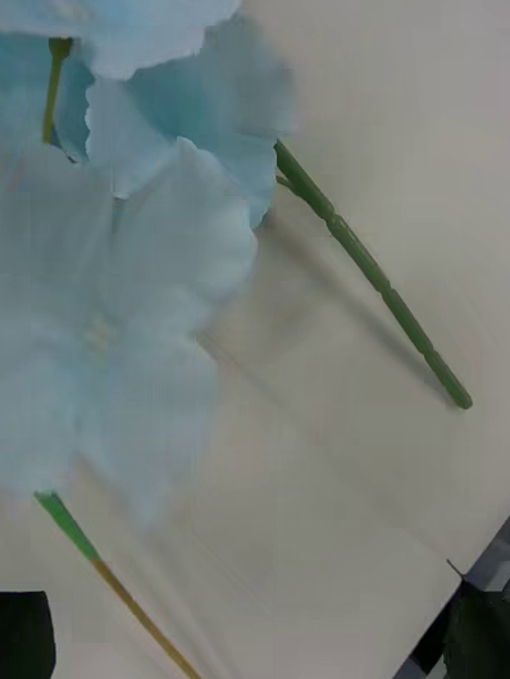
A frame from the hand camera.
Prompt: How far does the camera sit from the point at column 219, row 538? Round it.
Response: 0.17 m

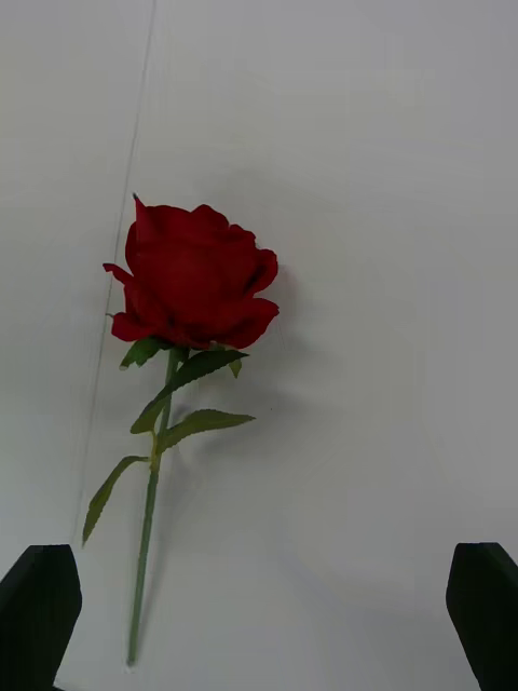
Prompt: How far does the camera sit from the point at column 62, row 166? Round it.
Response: 0.26 m

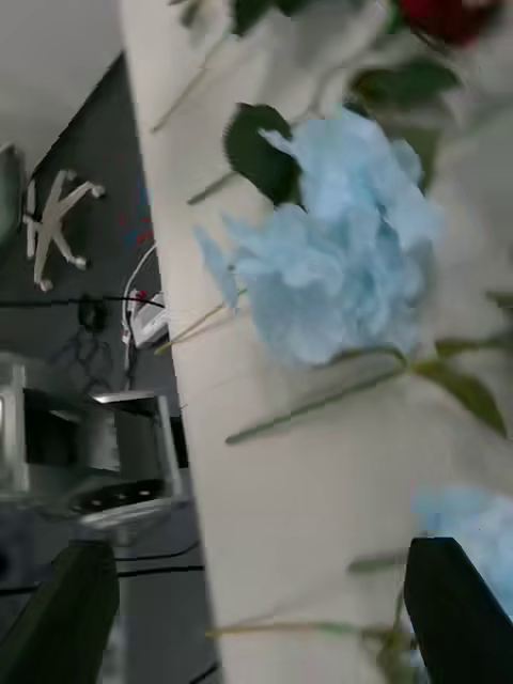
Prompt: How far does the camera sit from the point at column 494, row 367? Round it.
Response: 0.24 m

